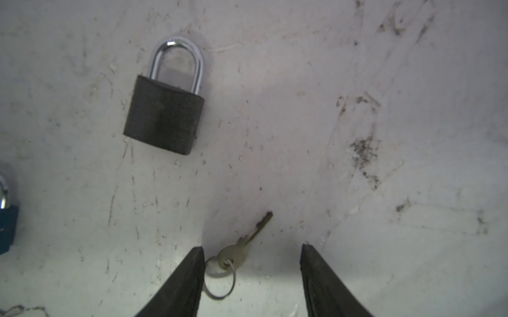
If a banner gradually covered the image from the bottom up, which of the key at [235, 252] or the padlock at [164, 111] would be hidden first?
the key

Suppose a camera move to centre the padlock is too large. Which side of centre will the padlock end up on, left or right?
right

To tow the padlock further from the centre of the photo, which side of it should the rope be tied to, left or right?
left

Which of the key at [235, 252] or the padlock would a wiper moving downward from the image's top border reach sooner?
the padlock

